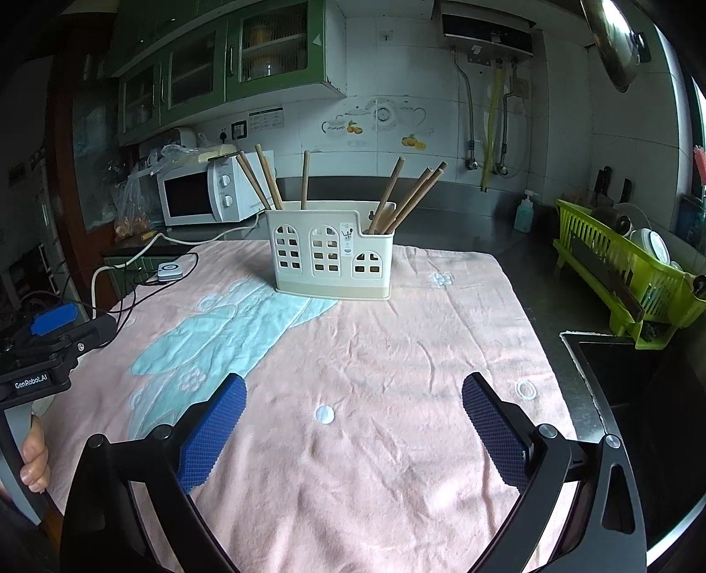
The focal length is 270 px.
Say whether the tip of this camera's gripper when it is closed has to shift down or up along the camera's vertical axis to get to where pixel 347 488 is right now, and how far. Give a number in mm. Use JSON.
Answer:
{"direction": "down", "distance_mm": 120}

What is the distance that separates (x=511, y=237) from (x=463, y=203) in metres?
0.306

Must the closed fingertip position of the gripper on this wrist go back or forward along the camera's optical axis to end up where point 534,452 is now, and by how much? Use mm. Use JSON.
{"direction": "back", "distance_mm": 72}

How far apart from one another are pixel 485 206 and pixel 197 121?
1363mm

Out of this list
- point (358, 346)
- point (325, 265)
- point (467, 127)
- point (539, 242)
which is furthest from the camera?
point (467, 127)

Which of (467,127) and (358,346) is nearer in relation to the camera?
(358,346)

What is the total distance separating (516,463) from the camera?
58mm

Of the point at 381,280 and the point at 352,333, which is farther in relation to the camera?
the point at 381,280

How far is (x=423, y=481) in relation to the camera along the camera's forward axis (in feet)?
0.612

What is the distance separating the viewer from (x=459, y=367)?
29.9 cm

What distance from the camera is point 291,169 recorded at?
43.23 inches

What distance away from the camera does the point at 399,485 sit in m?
0.186

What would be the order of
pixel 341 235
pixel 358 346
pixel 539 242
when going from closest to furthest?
pixel 358 346 < pixel 341 235 < pixel 539 242

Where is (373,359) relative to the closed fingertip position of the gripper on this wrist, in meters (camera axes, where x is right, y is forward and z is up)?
(0.024, 0.188, -0.034)

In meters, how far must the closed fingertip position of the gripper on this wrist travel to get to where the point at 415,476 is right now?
0.141

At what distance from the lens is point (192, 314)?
39.8cm

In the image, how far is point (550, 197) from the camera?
0.783 metres

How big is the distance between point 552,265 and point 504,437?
746 mm

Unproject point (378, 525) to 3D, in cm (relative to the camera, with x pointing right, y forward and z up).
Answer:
(2.0, 15.6, -17.5)

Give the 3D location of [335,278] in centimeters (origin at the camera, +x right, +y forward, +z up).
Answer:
(-2.6, 41.7, 3.3)

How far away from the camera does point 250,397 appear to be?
26.9cm

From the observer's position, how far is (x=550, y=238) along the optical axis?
29.87 inches

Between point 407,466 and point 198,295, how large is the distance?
1.452ft

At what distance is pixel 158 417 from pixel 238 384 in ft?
0.779

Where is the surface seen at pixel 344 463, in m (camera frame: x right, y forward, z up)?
(-0.006, 0.207, -0.142)

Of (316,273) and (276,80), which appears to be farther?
(276,80)

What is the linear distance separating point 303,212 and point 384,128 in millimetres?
837
